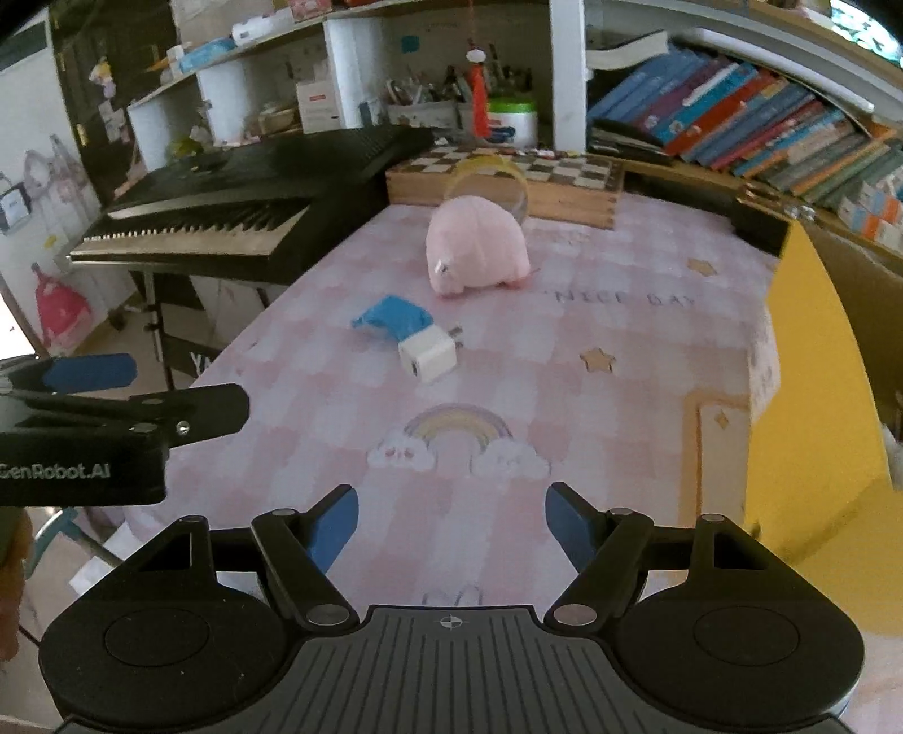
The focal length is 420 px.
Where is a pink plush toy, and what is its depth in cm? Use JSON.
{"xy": [474, 243], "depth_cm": 30.4}
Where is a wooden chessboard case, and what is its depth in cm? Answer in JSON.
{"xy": [578, 189], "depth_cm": 40.2}
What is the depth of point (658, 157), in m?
0.483
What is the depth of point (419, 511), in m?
0.216
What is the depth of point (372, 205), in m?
0.489
